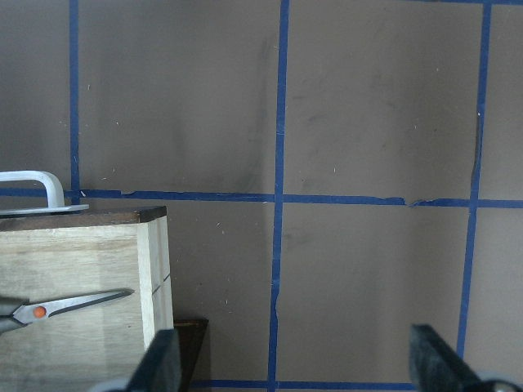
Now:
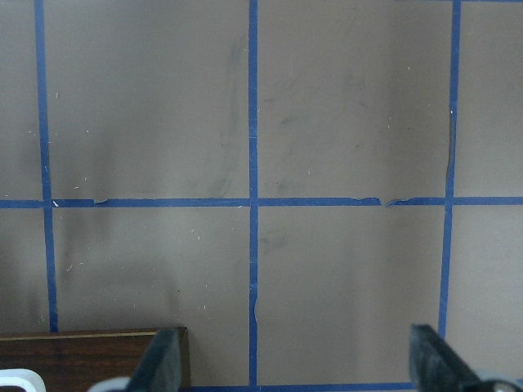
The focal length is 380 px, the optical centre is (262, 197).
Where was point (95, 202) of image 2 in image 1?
[122, 193]
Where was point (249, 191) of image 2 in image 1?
[275, 187]
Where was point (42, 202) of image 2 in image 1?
[70, 192]
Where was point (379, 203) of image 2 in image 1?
[404, 203]
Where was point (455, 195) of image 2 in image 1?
[480, 197]
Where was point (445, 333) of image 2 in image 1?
[465, 336]
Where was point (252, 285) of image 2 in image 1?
[274, 281]
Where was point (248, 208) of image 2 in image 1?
[272, 204]
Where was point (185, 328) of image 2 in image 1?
[207, 321]
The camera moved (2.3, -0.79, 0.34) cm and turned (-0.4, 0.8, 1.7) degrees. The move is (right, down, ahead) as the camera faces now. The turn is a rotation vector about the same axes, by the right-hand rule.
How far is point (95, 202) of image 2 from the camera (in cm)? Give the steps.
In image 1: (122, 193)
Lens distortion: small
Without the rotation = (122, 193) rotated by (0.4, -0.8, -1.7) degrees = (116, 195)
Shift in x = 116 - 95 = 21 px
Pixels from centre = 116 - 262 = -146 px
Depth = (focal length * move right - pixels from centre * move ahead) / shift = (380 * 2.3 - (-146) * 0.34) / 21 = (874 - (-49.64)) / 21 = 923.64 / 21 = 44.0 cm
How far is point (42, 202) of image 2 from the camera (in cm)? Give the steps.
In image 1: (70, 192)
Lens distortion: small
Without the rotation = (70, 192) rotated by (0.4, -0.8, -1.7) degrees = (63, 195)
Shift in x = 63 - 42 = 21 px
Pixels from centre = 63 - 262 = -199 px
Depth = (focal length * move right - pixels from centre * move ahead) / shift = (380 * 2.3 - (-199) * 0.34) / 21 = (874 - (-67.66)) / 21 = 941.66 / 21 = 44.8 cm
